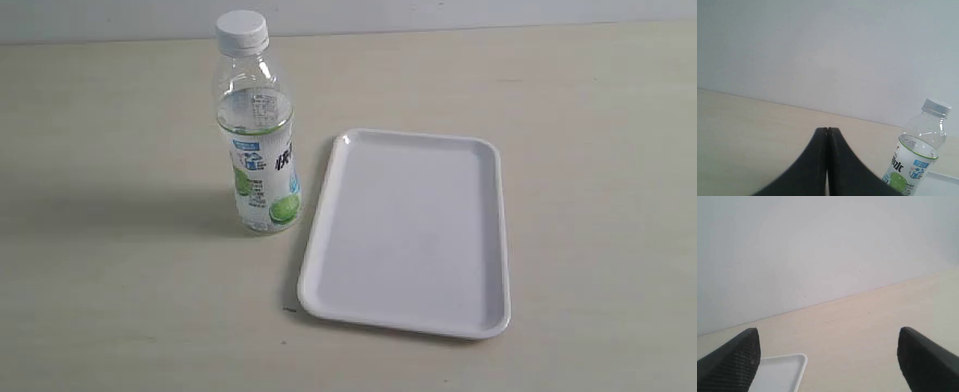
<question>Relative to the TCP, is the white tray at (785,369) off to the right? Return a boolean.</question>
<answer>False</answer>
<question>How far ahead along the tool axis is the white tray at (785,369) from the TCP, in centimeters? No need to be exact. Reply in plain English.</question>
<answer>The fingertips would draw level with the white tray at (785,369) after a forward move of 26 centimeters.</answer>
